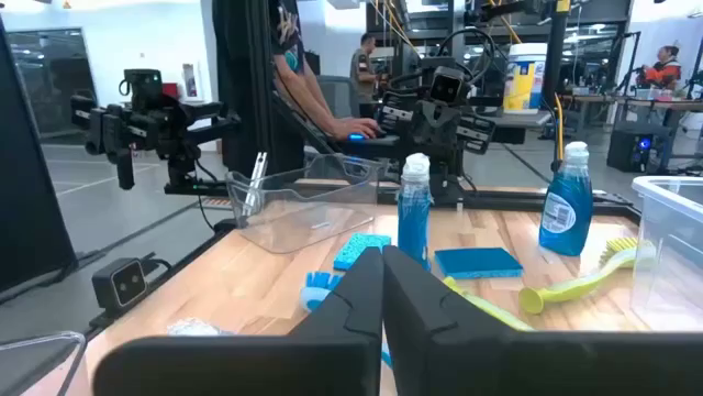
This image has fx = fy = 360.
The dark blue sponge at 472,263 left of the gripper? Reply YES or NO.
NO
How much distance separates the camera from the dark blue sponge at 472,263? Answer in a sentence.
The distance from the camera to the dark blue sponge at 472,263 is 19.5 in.
Figure out if the end effector must move up or down in its own image frame to point at the dark blue sponge at 472,263. Answer in a sentence.
To be aimed dead at the dark blue sponge at 472,263, I should move in my camera view down.
